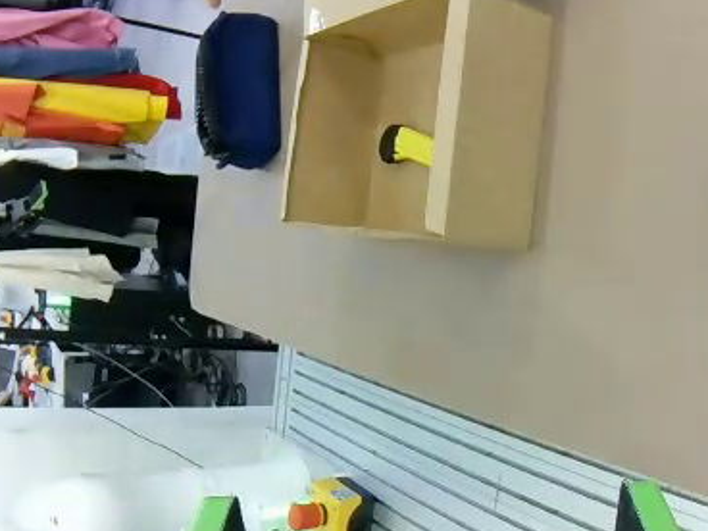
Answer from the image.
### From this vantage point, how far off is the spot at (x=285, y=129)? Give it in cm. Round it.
About 86 cm.

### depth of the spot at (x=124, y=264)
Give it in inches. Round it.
About 84 in.

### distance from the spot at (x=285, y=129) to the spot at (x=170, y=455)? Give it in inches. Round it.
About 56 in.

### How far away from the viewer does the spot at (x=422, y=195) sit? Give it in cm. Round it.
About 62 cm.

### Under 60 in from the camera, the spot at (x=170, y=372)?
Nope.

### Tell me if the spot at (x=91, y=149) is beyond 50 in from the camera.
Yep.

